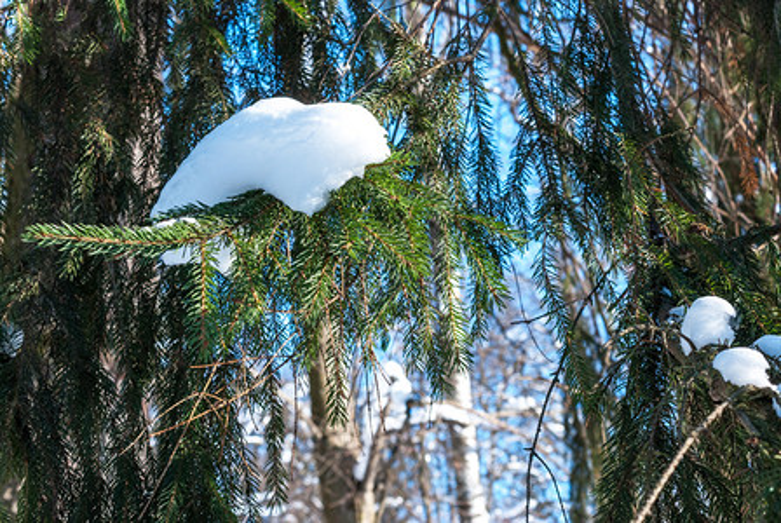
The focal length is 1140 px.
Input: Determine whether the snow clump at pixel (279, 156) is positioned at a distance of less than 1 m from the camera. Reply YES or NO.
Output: NO
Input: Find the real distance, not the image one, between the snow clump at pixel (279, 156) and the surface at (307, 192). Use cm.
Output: about 6.6 cm
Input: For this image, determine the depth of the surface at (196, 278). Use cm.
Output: about 135.2 cm
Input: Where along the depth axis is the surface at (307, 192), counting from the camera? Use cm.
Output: about 139.6 cm
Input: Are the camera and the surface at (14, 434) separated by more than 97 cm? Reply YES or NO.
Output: YES
